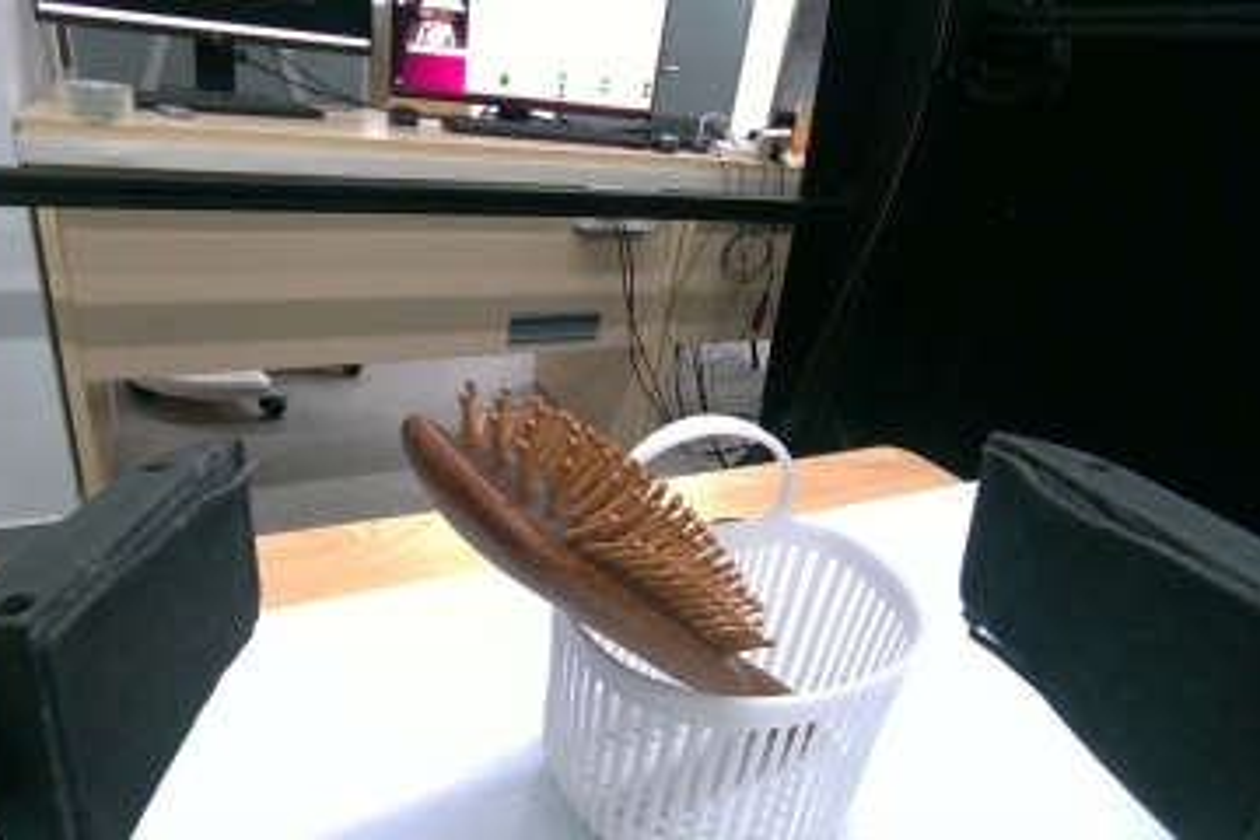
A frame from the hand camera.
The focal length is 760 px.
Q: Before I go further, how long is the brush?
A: Approximately 11.1 cm
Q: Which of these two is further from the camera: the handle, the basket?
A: The handle
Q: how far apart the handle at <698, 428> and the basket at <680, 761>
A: Approximately 11.6 cm
